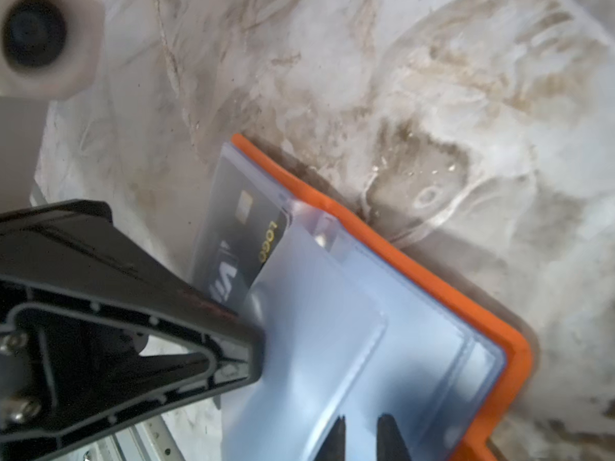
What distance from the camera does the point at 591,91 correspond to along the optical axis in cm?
7.1

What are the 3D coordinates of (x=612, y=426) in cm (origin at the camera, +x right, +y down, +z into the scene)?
(6.8, 4.1, 6.6)

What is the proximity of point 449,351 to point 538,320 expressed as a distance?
0.023 meters

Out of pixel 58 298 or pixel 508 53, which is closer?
pixel 508 53

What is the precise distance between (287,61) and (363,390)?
120 mm

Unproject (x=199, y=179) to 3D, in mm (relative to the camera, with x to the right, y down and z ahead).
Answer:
(-54, -24, 193)

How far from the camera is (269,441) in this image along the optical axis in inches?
4.53

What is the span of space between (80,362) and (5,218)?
5.2cm

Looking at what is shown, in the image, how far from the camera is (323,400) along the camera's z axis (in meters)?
0.102

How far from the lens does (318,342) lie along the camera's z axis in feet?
0.343

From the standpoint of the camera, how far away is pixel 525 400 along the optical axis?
0.259 feet

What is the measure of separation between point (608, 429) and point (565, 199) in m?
0.050

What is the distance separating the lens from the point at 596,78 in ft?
0.230

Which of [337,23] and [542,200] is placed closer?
[542,200]

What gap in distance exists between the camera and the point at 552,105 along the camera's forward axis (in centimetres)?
7.6

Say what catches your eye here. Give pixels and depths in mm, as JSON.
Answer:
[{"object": "black card", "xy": [243, 231], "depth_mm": 144}]

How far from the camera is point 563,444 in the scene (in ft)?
0.239

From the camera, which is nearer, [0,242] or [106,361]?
[0,242]
